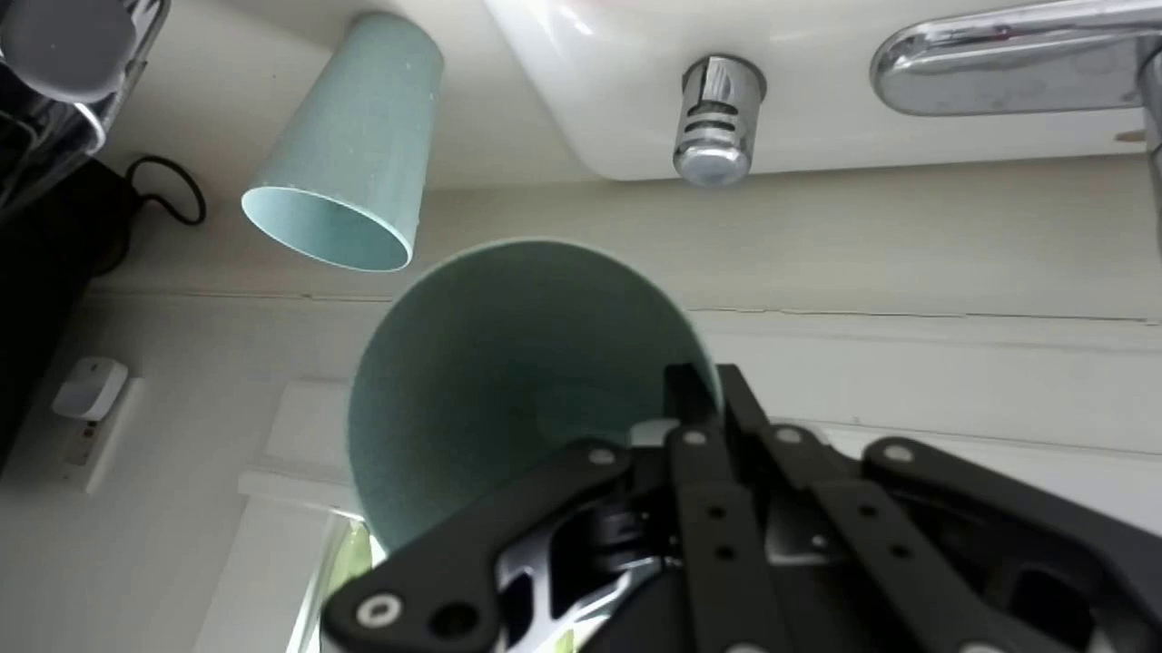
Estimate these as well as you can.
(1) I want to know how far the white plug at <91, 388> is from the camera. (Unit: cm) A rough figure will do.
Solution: 65 centimeters.
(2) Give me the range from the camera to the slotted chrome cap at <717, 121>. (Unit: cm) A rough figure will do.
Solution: 34 centimeters.
